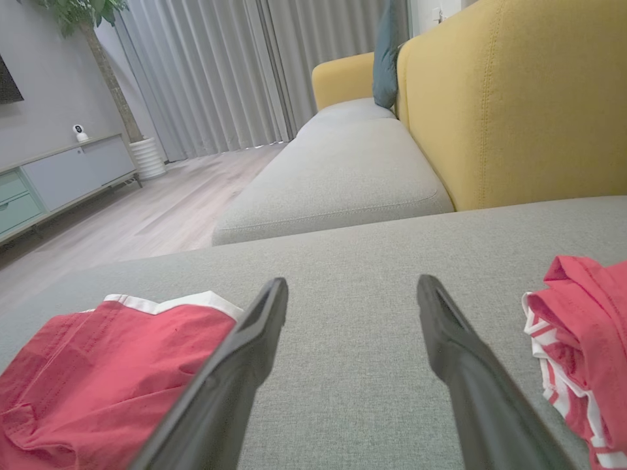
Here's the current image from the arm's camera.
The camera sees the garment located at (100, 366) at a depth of 10.7 inches.
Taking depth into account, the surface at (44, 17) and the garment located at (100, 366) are 151.2 inches apart.
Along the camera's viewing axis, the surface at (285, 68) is 142.8 inches out.
